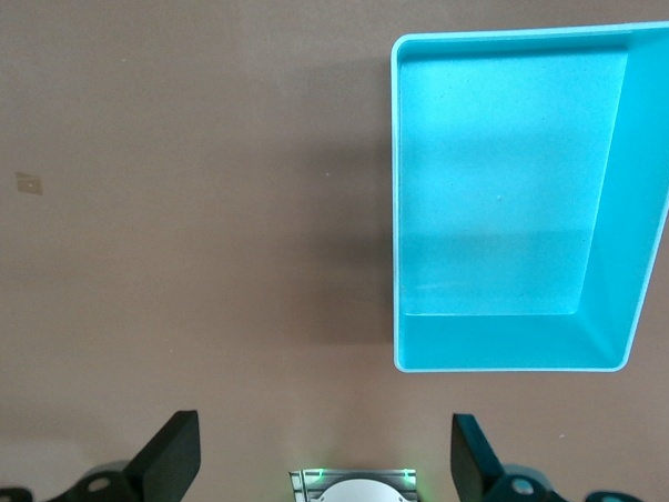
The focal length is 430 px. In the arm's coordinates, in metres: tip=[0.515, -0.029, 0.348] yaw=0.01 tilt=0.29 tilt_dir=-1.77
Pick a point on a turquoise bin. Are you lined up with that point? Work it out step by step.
Turquoise bin: at (538, 139)
Spot straight below the gripper: (363, 201)
Offset right in the image ≈ 0.184 m
Offset up in the image ≈ 0.068 m
Image right, in the arm's axes = (cos(yaw), sin(yaw)) = (cos(0.01), sin(0.01)) = (1.000, 0.010)
Image up, in the arm's axes = (-sin(yaw), cos(yaw)) = (-0.010, 1.000)
Move = offset right × image right + offset up × image up = 0.184 × (1.000, 0.010) + 0.068 × (-0.010, 1.000) = (0.183, 0.070) m
Target = tip + move = (0.515, -0.029) + (0.183, 0.070) = (0.698, 0.041) m
Distance to move = √(0.183² + 0.070²) = 0.196 m
Lined up (within 0.02 m)? 0.196 ≥ 0.02, so no
